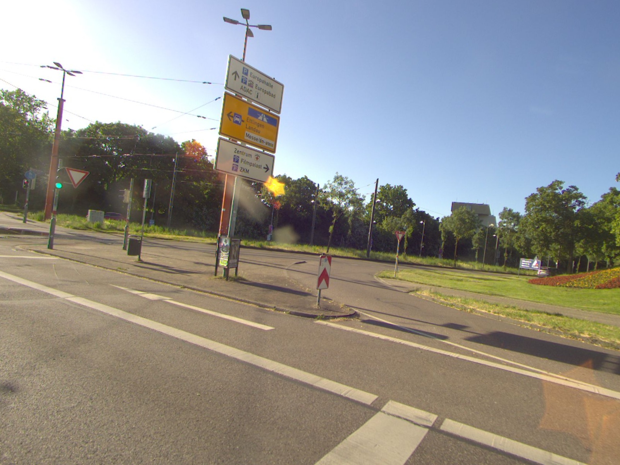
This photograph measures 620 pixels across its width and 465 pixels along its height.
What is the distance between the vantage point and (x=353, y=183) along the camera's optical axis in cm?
3890

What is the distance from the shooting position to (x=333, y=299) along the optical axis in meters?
10.9

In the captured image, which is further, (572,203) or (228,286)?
(572,203)

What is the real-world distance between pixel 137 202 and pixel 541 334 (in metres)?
56.6

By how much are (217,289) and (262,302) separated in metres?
1.76

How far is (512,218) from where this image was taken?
53.1m

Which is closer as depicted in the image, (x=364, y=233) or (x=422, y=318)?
(x=422, y=318)

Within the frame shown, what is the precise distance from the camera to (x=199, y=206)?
2523 inches

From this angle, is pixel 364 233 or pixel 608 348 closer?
pixel 608 348

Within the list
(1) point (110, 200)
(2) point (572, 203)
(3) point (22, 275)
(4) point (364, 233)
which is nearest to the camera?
(3) point (22, 275)

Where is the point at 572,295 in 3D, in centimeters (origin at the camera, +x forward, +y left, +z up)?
(2088, -1493, -341)

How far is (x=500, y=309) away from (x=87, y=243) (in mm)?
20940

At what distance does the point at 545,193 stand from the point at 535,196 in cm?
105

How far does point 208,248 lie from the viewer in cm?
2907

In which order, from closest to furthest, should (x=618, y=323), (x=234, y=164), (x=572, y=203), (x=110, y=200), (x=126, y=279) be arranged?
(x=126, y=279) < (x=234, y=164) < (x=618, y=323) < (x=572, y=203) < (x=110, y=200)

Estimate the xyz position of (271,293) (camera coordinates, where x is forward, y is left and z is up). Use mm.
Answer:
(10250, 1019, -1587)

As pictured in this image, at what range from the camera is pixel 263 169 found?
12.5 meters

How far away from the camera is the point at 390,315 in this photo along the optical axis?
9539 millimetres

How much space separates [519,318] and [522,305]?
22.4 feet

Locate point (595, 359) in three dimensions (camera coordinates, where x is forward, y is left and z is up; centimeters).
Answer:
(720, -561, -241)

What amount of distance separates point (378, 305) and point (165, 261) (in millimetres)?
10027

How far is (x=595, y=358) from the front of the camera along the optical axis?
7316 mm

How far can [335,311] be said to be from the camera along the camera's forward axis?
8.75 metres
